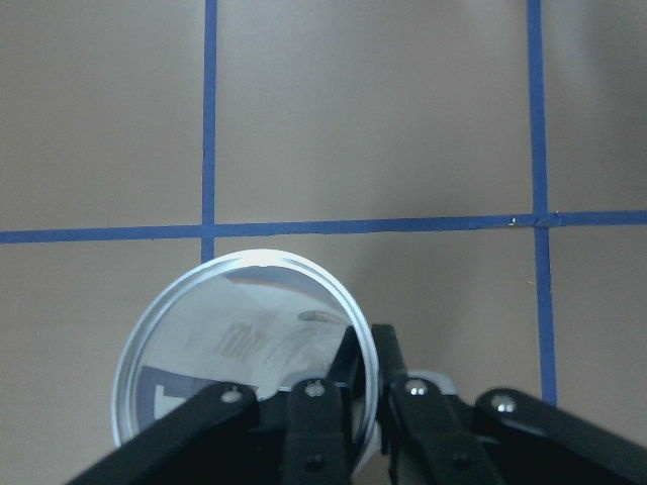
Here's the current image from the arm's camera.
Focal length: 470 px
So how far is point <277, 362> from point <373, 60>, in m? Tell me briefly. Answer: Point <277, 362> and point <373, 60> are 0.247 metres apart.
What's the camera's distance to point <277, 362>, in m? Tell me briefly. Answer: The distance from the camera to point <277, 362> is 0.201 metres.
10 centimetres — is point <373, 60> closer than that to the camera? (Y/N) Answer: N
